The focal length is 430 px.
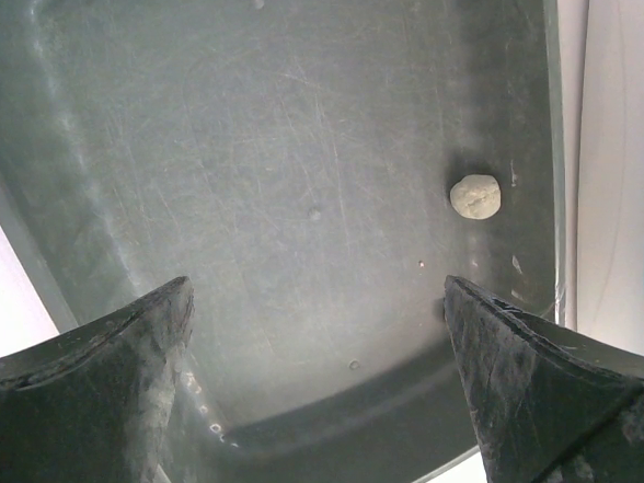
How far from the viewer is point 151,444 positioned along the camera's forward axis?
0.373ft

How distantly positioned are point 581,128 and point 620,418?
0.958 feet

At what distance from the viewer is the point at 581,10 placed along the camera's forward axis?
0.27 metres

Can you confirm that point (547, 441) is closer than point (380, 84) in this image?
Yes

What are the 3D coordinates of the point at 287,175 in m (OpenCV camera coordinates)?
(-0.020, -0.038, 0.247)

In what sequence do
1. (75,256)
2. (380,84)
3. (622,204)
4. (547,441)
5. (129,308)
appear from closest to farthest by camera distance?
(547,441)
(129,308)
(75,256)
(380,84)
(622,204)

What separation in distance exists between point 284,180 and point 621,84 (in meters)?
0.21

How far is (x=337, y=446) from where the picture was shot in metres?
0.30

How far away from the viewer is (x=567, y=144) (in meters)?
0.30

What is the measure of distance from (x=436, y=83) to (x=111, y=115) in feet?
0.60

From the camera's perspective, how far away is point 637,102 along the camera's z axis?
9.39 inches

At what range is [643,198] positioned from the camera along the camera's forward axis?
0.800ft

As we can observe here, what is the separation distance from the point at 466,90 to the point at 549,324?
19.7 cm

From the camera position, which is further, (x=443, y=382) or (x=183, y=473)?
(x=443, y=382)

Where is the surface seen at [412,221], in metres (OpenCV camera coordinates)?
(0.060, -0.013, 0.282)

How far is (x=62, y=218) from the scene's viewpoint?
0.626 feet

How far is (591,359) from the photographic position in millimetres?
76

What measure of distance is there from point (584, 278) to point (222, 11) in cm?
32.0

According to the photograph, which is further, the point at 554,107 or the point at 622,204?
the point at 622,204

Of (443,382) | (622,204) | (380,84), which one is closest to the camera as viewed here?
(380,84)

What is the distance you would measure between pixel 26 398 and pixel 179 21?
193 mm

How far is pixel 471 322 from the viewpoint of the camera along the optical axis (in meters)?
0.12

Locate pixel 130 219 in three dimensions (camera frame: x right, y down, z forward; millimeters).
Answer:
(-102, -12, 228)
